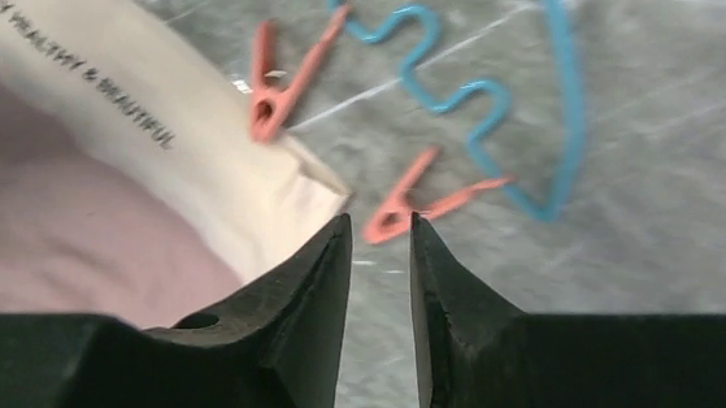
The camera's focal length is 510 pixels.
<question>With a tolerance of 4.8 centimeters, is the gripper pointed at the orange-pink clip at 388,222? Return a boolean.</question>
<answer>False</answer>
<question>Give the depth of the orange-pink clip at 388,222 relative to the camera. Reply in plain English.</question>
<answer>26.0 centimeters from the camera.</answer>
